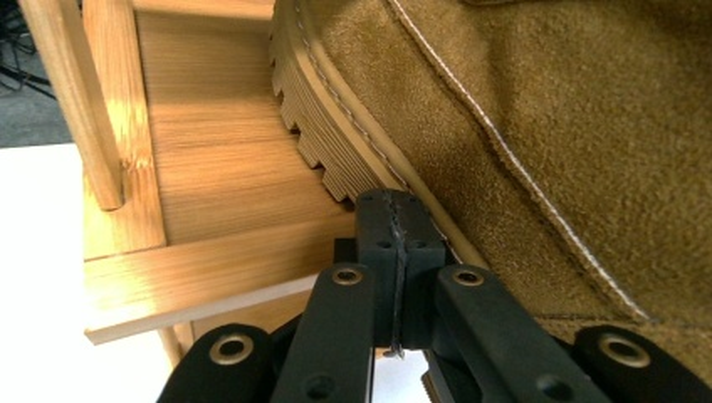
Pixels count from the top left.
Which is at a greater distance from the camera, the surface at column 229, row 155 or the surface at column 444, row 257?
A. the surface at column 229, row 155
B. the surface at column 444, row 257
A
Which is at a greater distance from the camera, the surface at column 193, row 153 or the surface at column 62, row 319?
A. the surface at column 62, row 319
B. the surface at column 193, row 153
A
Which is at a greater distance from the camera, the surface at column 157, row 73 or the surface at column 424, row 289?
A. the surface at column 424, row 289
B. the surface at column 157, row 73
B
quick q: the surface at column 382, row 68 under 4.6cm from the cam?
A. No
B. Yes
A
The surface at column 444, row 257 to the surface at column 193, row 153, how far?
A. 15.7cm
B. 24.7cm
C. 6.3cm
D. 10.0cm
D
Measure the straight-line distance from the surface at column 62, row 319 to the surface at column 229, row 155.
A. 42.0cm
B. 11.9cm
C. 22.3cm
C
